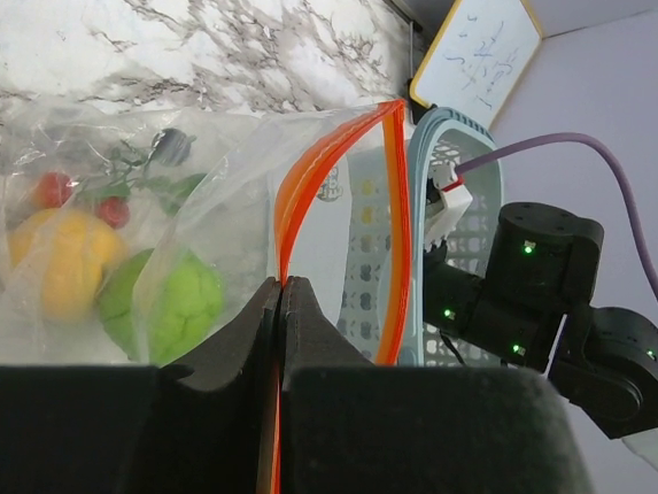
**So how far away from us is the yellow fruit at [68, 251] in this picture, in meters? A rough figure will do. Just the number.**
0.25

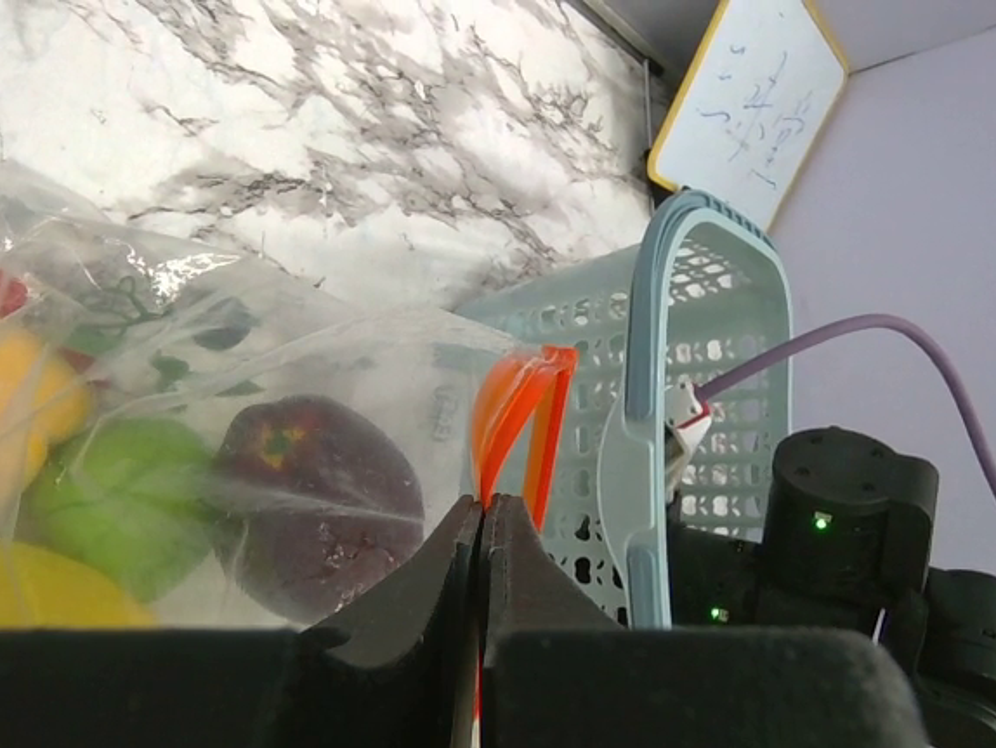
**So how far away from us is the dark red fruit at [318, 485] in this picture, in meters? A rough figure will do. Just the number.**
0.26

